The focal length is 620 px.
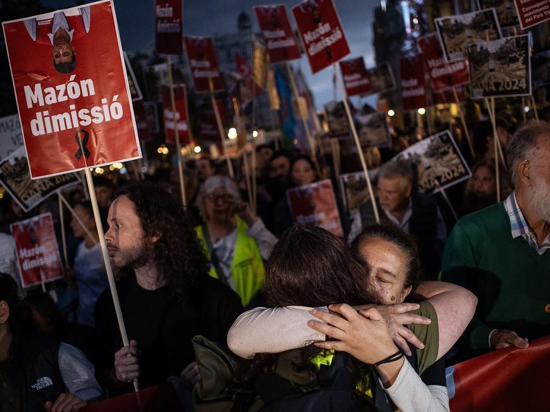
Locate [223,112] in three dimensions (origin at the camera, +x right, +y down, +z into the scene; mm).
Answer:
(-1308, -2369, 15688)

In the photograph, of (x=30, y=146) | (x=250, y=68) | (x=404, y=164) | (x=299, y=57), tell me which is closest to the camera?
(x=30, y=146)

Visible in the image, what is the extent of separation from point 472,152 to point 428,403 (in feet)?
25.8

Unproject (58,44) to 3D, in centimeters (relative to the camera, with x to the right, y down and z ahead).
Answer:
(-115, -86, 330)

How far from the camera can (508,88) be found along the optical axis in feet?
21.2

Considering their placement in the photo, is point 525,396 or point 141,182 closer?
point 525,396

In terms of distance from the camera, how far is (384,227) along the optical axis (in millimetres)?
2581

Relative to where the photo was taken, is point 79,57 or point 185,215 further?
point 185,215

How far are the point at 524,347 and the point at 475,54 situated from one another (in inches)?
184

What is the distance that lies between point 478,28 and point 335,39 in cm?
242

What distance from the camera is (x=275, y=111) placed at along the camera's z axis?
49.9 feet

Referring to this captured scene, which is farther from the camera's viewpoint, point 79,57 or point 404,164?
point 404,164

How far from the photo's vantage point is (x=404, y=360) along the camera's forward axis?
1923mm

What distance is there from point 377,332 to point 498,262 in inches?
66.3

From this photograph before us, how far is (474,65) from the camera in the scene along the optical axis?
671cm

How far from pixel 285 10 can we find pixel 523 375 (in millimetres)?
8411

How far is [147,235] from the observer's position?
3.67m

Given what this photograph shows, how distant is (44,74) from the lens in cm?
330

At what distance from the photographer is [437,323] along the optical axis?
85.5 inches

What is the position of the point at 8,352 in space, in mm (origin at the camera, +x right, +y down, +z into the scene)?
(-1334, 735, 3110)

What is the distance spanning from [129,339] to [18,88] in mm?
1500

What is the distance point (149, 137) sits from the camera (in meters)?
12.7

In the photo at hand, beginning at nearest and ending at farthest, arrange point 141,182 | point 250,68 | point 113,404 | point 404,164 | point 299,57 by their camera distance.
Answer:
point 113,404 < point 141,182 < point 404,164 < point 299,57 < point 250,68
